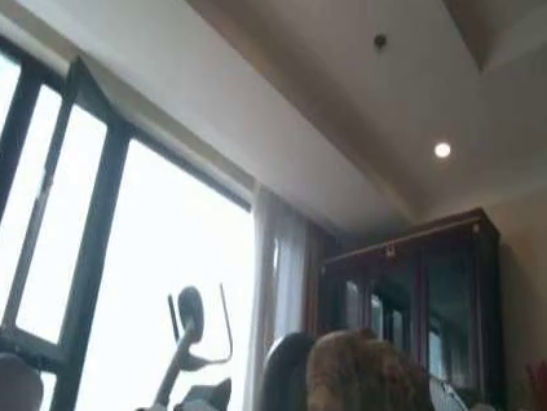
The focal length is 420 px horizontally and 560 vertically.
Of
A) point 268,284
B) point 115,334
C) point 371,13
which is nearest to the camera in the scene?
point 371,13

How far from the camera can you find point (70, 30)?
2531 mm

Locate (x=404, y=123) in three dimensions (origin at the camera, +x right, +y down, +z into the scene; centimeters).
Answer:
(93.0, -43.8, 296.0)

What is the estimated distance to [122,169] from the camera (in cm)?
309.5

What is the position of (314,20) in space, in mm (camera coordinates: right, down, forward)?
(239, -787, 2444)

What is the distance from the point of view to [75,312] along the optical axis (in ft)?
8.658

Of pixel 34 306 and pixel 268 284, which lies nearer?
pixel 34 306

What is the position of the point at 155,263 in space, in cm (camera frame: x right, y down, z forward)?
(-84.4, 31.6, 309.9)

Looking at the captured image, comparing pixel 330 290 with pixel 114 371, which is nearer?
pixel 114 371

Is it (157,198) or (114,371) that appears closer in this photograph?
(114,371)

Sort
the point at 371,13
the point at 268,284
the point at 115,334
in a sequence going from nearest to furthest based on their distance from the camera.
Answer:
the point at 371,13 < the point at 115,334 < the point at 268,284

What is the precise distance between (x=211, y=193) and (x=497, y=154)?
7.371 feet

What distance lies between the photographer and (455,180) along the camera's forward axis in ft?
10.952

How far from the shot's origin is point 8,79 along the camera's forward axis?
2786 millimetres

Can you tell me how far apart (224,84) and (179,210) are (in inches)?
39.32

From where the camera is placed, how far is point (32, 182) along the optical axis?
2.722m

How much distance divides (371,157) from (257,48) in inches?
43.59

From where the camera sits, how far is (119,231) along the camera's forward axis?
2987 mm

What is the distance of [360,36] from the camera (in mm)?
2479

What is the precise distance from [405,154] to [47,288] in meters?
2.530

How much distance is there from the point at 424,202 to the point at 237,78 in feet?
6.049

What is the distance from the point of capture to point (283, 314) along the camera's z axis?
3.495 m

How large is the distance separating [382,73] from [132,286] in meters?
1.978
